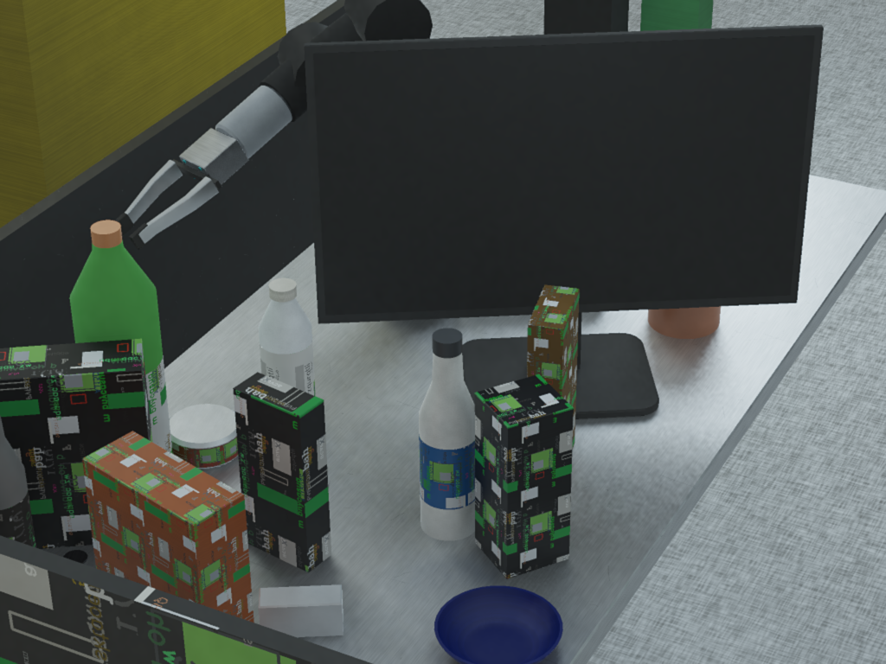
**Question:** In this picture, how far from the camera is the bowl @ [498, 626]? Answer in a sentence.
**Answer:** The bowl @ [498, 626] has a depth from the camera of 1.93 m.

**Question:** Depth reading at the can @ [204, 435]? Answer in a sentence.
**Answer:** The range from the camera to the can @ [204, 435] is 2.16 m.

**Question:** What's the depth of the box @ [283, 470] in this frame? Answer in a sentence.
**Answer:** Along the camera's viewing axis, the box @ [283, 470] is 1.96 m out.

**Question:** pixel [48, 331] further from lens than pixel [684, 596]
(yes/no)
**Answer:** no

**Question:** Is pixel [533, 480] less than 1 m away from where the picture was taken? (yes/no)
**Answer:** no

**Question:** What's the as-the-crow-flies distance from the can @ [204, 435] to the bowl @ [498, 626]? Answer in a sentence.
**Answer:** The vector from the can @ [204, 435] to the bowl @ [498, 626] has a length of 0.43 m.

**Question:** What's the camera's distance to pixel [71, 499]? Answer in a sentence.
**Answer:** Pixel [71, 499] appears at a camera distance of 2.02 m.

